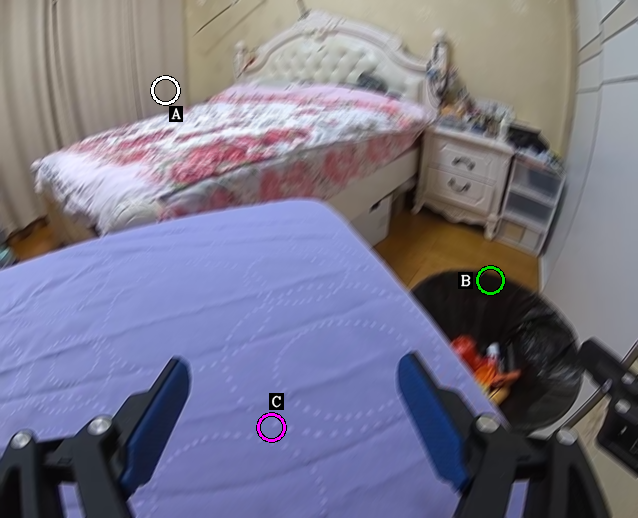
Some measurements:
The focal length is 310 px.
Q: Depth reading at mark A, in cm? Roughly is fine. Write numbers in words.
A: Two hundred forty-five centimetres.
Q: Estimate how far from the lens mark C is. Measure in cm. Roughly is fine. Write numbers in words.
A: Seventeen centimetres.
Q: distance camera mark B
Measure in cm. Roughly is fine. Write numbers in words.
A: Forty-three centimetres.
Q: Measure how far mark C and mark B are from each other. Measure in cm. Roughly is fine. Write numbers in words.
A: Forty centimetres.
